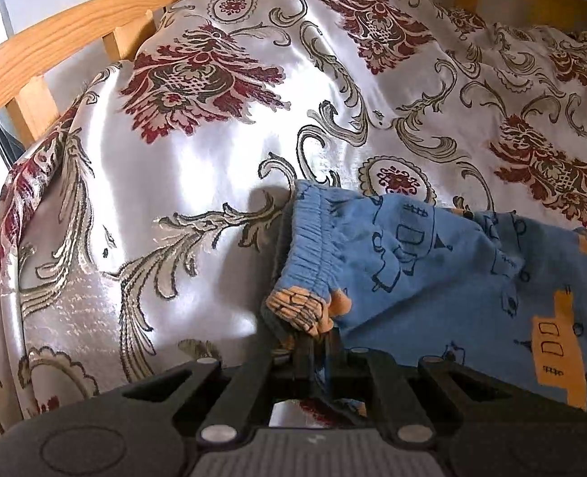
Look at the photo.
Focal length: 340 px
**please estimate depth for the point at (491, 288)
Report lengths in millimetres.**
That's 178 millimetres.

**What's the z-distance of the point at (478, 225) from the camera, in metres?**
Somewhere near 0.192 metres.

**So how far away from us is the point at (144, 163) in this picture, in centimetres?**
18.9 centimetres or so.

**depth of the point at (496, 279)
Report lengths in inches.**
Around 7.1 inches.

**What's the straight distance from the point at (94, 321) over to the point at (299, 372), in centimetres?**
I get 9.1 centimetres.

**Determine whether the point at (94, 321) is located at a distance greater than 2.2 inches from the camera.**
yes

